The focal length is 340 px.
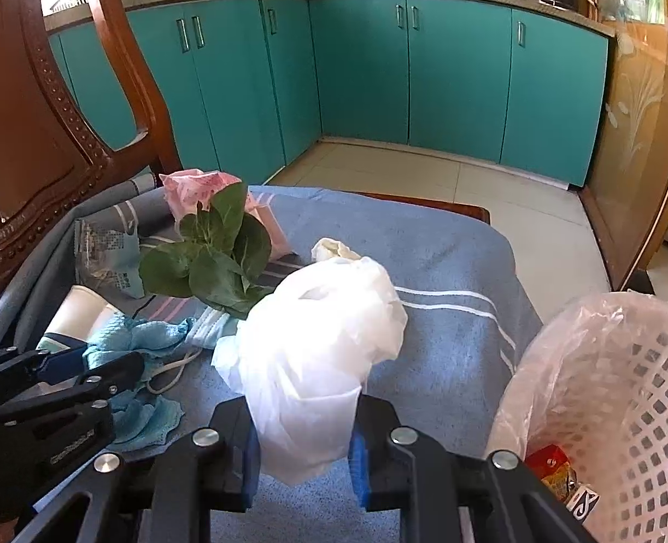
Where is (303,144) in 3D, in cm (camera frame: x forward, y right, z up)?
(141.3, -12.9, 56.2)

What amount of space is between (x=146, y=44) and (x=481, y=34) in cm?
115.1

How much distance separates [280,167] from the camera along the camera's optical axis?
1287 millimetres

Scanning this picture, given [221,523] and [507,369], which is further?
[507,369]

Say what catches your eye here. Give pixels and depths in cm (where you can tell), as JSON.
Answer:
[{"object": "white lattice trash basket", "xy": [639, 398]}, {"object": "blue striped table cover", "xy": [448, 284], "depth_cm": 23.8}, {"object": "tiled floor", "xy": [475, 185], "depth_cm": 124.2}, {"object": "red packet", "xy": [552, 467]}, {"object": "white plastic bag", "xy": [317, 327], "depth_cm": 9.6}]

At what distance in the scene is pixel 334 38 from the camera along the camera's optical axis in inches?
47.30

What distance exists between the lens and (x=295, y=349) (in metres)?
0.094

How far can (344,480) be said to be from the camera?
14.6cm

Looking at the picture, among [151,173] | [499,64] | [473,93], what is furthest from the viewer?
[473,93]

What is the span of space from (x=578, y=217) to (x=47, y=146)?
5.058ft

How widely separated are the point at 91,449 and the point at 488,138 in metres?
1.534

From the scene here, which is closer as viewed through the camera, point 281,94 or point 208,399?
point 208,399

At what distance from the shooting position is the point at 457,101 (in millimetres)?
1208

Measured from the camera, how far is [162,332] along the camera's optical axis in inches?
7.49

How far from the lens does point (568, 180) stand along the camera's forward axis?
1.198 metres

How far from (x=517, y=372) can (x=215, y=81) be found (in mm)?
1009

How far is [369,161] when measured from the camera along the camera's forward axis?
1.412 metres

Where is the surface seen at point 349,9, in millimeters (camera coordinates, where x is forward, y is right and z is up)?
(1088, 89, 1091)
